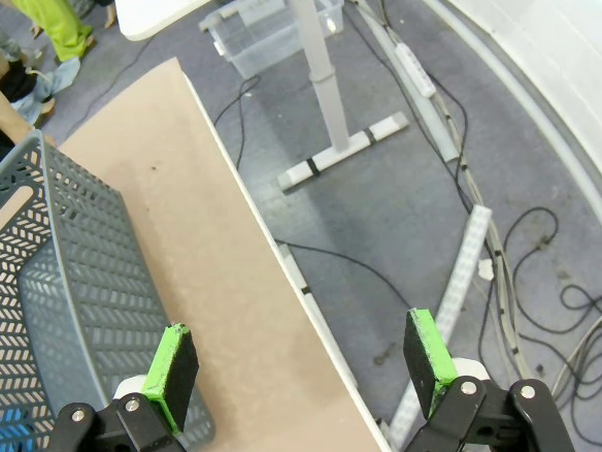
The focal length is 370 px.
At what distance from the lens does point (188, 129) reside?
36.5cm

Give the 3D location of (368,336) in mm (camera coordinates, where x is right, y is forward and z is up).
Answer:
(211, 1124, -346)

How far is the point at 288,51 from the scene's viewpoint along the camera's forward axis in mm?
1432

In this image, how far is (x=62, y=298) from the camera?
1.151ft

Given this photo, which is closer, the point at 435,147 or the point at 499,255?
the point at 499,255

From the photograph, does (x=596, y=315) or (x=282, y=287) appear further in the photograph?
(x=596, y=315)

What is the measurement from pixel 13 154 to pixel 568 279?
1.391 metres

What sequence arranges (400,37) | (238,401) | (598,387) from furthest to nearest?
(400,37)
(598,387)
(238,401)

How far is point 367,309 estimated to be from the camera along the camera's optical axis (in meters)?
1.147

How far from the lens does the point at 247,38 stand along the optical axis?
1557 mm

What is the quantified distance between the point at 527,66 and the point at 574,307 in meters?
0.876

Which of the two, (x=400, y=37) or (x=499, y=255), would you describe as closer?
(x=499, y=255)

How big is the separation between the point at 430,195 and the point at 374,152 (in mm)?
247

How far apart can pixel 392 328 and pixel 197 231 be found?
0.924 meters

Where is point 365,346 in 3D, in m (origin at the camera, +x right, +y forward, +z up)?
(0.202, 1.118, -0.375)

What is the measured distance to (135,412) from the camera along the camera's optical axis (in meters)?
0.081

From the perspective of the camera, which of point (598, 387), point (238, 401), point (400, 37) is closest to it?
point (238, 401)

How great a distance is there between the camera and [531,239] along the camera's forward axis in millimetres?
1077

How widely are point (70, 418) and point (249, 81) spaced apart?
156.0cm

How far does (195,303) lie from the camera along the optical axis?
313 millimetres

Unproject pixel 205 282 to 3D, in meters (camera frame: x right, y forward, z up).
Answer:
(-0.083, 0.316, -0.048)

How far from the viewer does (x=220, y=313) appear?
1.002 feet

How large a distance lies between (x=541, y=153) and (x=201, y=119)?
1245mm
